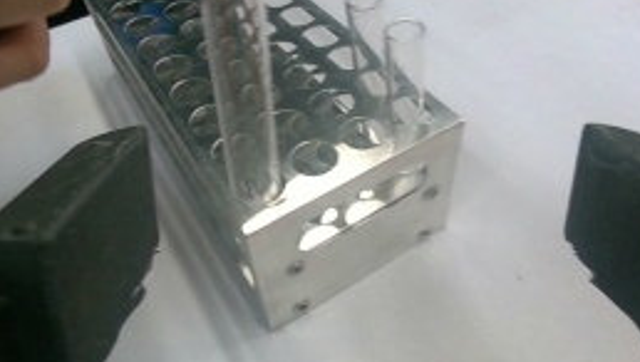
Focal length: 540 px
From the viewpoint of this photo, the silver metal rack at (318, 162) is 8 inches away.
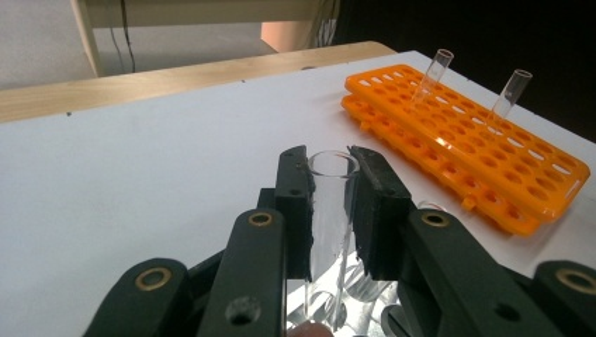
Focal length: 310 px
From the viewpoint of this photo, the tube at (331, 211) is 3 inches away.
